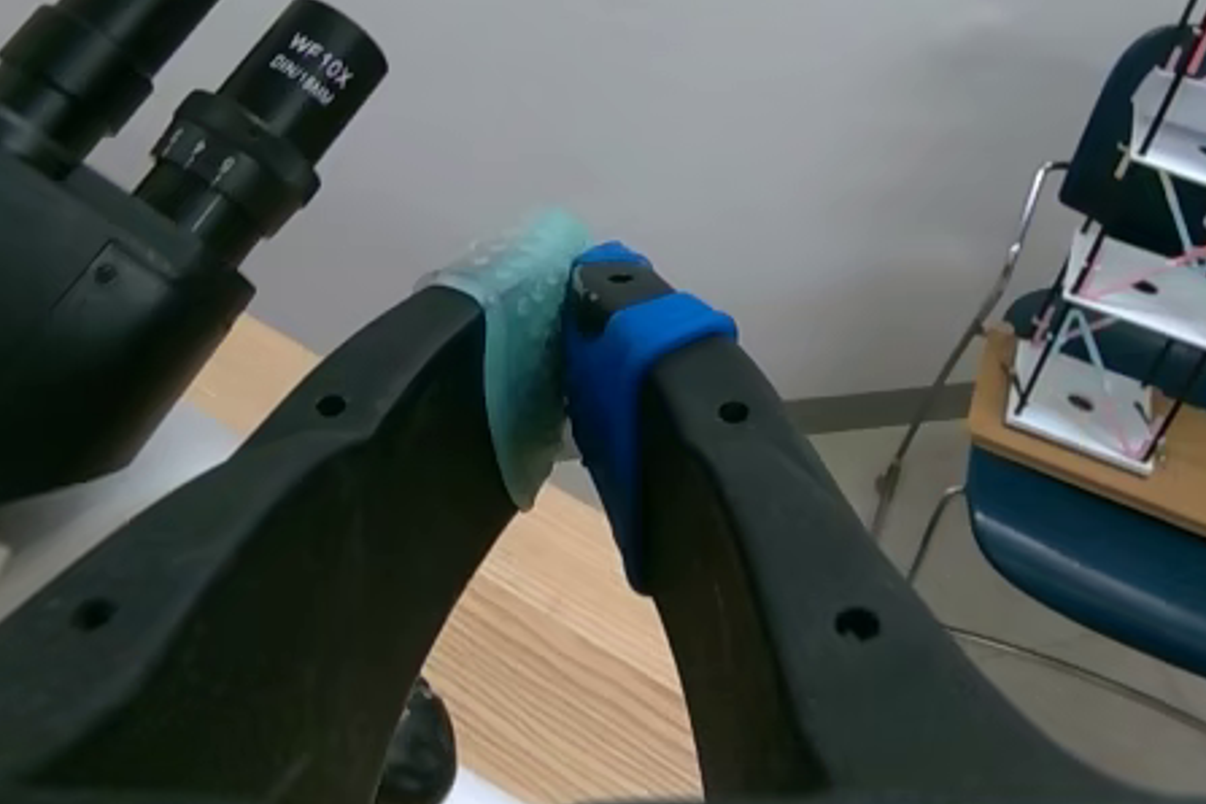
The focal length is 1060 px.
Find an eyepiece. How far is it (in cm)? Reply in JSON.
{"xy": [279, 111], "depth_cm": 24.0}
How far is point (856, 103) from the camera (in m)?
1.322
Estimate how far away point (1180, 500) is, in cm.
107.0
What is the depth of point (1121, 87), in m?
1.118
